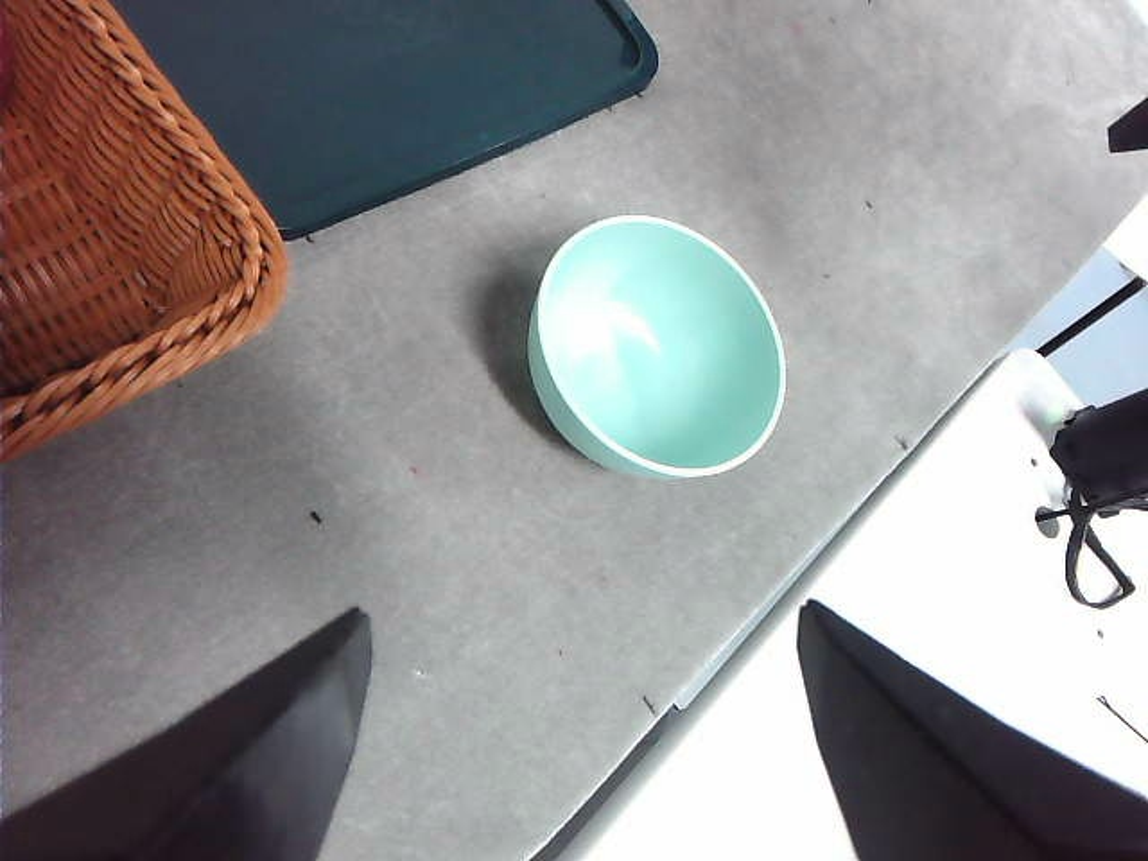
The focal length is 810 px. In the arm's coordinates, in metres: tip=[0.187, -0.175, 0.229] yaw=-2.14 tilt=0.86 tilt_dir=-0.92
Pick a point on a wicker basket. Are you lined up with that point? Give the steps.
Wicker basket: at (146, 260)
Where the gripper would land if lowered straight down: (381, 737)
Error right in the picture ≈ -0.107 m
Error up in the picture ≈ 0.162 m
Picture right, in the arm's axes = (cos(yaw), sin(yaw)) = (cos(-2.14), sin(-2.14)) = (-0.539, -0.842)
Picture up, in the arm's axes = (-sin(yaw), cos(yaw)) = (0.842, -0.539)
Move = error right × picture right + error up × picture up = -0.107 × (-0.539, -0.842) + 0.162 × (0.842, -0.539) = (0.194, 0.003) m
Goal = tip + move = (0.187, -0.175) + (0.194, 0.003) = (0.381, -0.172) m
Distance to move = √(0.194² + 0.003²) = 0.194 m
Lined up (within 0.02 m)? 0.194 ≥ 0.02, so no
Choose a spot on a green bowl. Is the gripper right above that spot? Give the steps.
Green bowl: at (655, 341)
Where the gripper would land if lowered straight down: (381, 737)
Error right in the picture ≈ 0.116 m
Error up in the picture ≈ 0.188 m
Picture right, in the arm's axes = (cos(yaw), sin(yaw)) = (cos(-2.14), sin(-2.14)) = (-0.539, -0.842)
Picture up, in the arm's axes = (-sin(yaw), cos(yaw)) = (0.842, -0.539)
Move = error right × picture right + error up × picture up = 0.116 × (-0.539, -0.842) + 0.188 × (0.842, -0.539) = (0.096, -0.199) m
Goal = tip + move = (0.187, -0.175) + (0.096, -0.199) = (0.283, -0.374) m
Distance to move = √(0.096² + (-0.199)²) = 0.221 m
Lined up (within 0.02 m)? 0.221 ≥ 0.02, so no
